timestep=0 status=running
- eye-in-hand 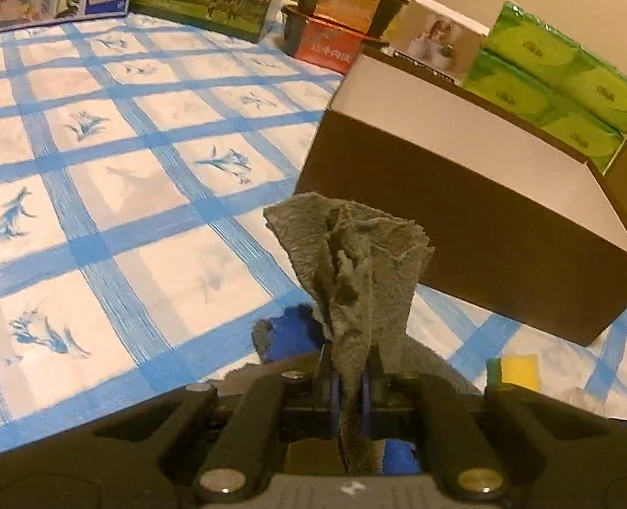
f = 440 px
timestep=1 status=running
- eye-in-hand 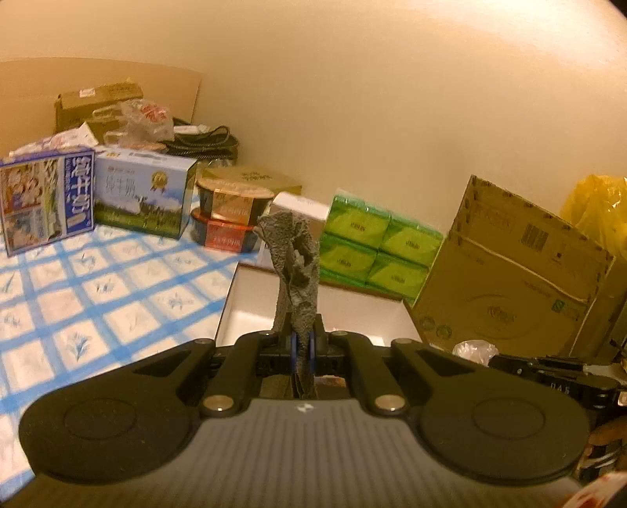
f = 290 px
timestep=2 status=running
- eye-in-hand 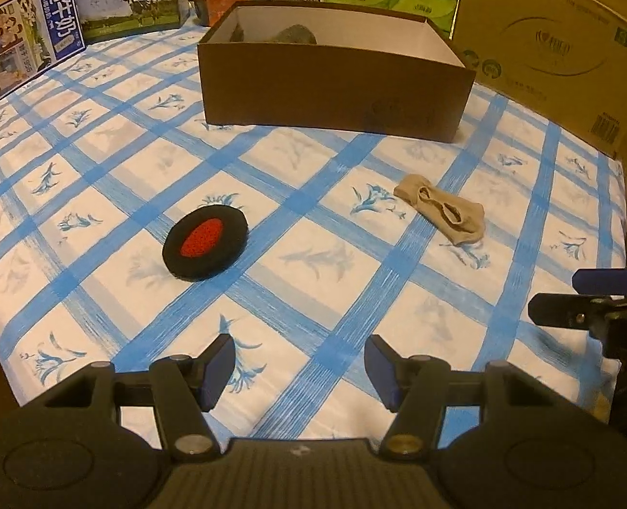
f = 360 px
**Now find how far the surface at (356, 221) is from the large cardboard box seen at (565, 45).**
53.7 cm

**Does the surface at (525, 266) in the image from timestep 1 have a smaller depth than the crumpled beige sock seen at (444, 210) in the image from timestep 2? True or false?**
false

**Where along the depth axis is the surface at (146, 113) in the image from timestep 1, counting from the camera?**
99.8 cm

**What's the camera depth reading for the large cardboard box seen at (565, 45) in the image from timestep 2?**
43.9 cm

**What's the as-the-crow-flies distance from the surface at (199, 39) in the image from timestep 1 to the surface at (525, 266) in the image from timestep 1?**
189.8 cm

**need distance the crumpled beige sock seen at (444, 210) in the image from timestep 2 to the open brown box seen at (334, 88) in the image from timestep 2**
19.4 cm

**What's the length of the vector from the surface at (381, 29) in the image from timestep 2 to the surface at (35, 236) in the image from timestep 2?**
61.5 cm

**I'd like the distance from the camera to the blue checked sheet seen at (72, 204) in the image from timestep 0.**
31.9 cm

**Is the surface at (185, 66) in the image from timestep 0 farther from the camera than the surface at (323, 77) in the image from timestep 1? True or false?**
false

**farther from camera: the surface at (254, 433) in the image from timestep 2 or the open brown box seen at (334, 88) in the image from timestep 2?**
the open brown box seen at (334, 88) in the image from timestep 2

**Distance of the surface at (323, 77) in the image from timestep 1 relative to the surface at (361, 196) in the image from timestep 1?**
57.4 cm

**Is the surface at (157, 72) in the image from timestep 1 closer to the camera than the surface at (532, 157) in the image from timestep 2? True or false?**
false

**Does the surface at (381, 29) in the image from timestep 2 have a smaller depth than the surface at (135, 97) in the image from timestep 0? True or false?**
false

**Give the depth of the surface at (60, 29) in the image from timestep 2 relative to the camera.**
56.9 cm

